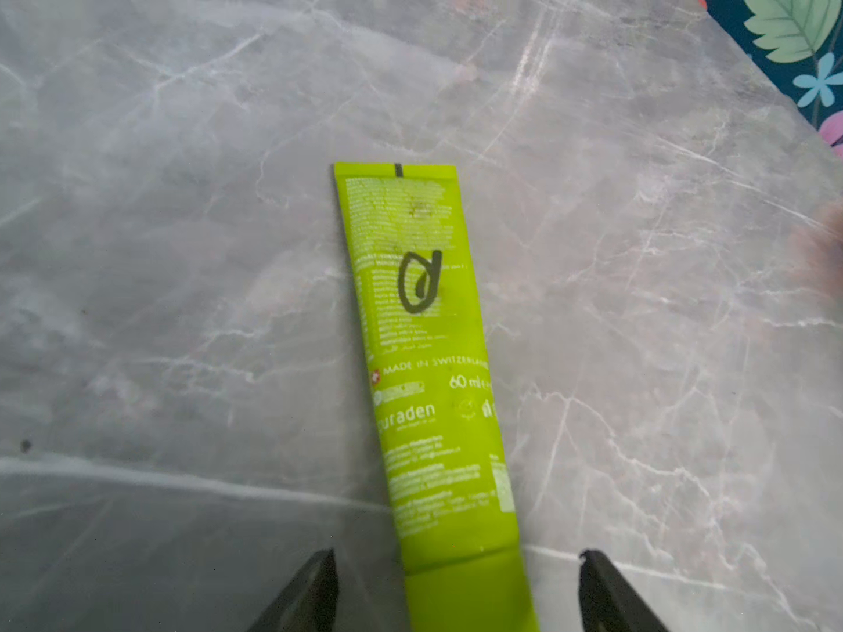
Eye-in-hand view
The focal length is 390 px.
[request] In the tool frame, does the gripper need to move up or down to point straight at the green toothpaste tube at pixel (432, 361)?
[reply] up
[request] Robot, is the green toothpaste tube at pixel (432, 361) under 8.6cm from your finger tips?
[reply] yep
